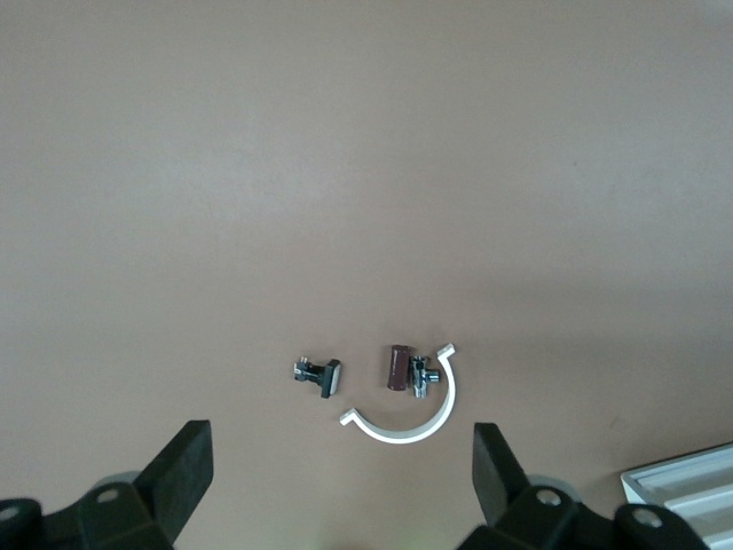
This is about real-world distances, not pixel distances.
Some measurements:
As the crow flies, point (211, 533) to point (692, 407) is 760 mm.
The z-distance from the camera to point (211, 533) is 703 mm.
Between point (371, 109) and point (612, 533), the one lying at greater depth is point (371, 109).
